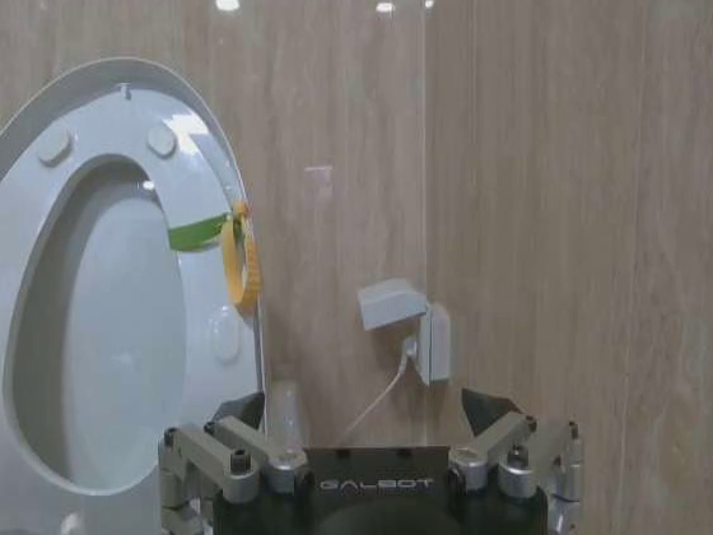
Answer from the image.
does the spot at pixel (572, 223) sit closer to the lens than the spot at pixel (624, 312) does
Answer yes or no.
No
What's the camera depth reading for the spot at pixel (79, 491) (centimetres)? Round it.
46 cm
What distance is the spot at pixel (406, 238) from the camera at (centimetres)? Round it.
79 cm
The spot at pixel (32, 71) or the spot at pixel (75, 331): which one is farther away from the camera?
The spot at pixel (32, 71)
camera to the spot at pixel (697, 167) distance pls
[centimetres] Round it.
27 cm
